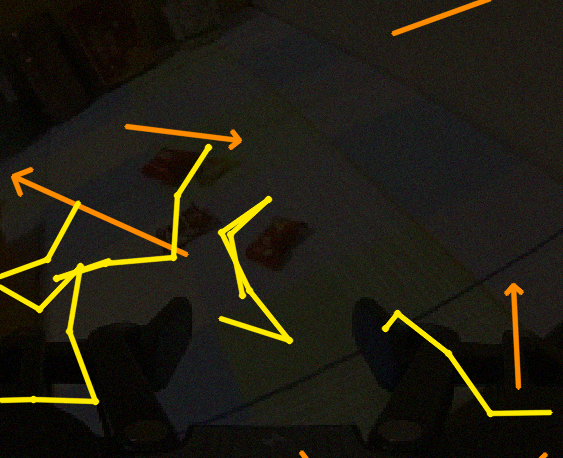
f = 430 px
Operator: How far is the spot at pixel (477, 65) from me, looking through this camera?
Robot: 34.1 cm
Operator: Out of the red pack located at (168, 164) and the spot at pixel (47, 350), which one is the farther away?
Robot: the red pack located at (168, 164)
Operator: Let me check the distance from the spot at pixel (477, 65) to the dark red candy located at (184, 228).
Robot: 30.7 cm
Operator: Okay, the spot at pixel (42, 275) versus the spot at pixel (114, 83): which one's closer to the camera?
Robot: the spot at pixel (42, 275)
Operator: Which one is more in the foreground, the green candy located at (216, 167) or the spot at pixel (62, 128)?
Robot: the green candy located at (216, 167)
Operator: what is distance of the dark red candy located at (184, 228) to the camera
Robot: 39.1 cm
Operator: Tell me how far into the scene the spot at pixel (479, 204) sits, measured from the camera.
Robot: 32.3 cm
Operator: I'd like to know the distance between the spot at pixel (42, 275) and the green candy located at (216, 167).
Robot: 22.8 cm
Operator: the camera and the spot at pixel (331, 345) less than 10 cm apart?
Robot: no
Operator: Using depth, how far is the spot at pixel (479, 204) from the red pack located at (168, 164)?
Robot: 30.9 cm
